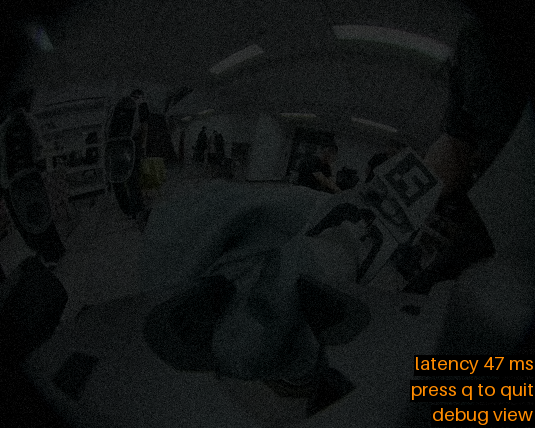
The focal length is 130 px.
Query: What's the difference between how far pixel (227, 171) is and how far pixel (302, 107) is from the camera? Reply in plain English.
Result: 4.0 ft.
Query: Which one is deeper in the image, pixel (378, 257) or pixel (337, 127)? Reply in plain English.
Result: Pixel (337, 127) is deeper.
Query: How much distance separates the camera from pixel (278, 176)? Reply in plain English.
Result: About 18.2 ft from the camera.
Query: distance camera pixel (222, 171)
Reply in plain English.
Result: That's 14.6 ft.
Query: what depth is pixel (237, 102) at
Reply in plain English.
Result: Roughly 11.2 ft.
